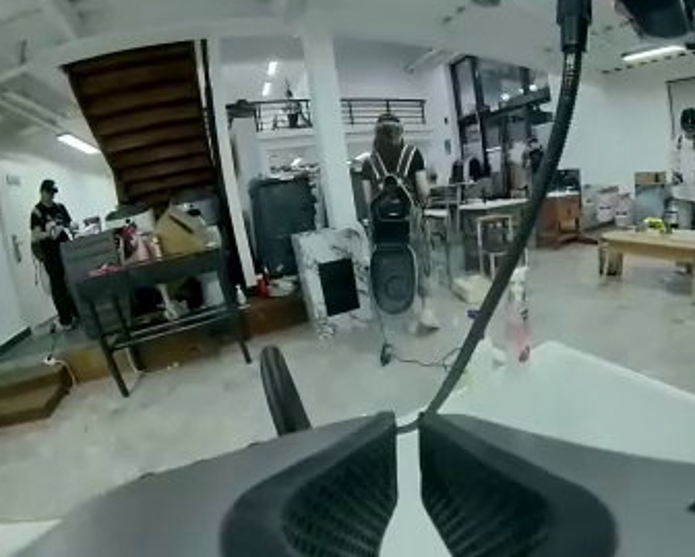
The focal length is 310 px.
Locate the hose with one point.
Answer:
(534, 214)

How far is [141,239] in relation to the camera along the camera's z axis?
2201mm

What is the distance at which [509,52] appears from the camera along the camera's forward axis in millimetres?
2998

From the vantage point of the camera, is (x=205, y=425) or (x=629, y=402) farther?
(x=205, y=425)

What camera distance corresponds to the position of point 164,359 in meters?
2.390

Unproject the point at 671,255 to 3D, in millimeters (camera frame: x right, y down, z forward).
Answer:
(2412, -151, 1598)

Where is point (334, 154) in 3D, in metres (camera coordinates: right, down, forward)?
(-0.133, -1.054, 2.556)

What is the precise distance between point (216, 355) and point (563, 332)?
2.567 meters

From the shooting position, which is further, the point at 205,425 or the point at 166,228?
the point at 166,228

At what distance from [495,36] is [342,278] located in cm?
344.2

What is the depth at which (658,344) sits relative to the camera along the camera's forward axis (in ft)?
4.280

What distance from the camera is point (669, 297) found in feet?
5.651

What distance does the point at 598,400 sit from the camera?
1.872 ft

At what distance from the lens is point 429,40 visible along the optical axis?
2682 mm

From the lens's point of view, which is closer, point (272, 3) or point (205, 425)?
point (205, 425)

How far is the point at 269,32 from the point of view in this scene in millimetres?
2305

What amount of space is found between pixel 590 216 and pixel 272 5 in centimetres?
525.2

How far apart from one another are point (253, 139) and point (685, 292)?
15.431 ft
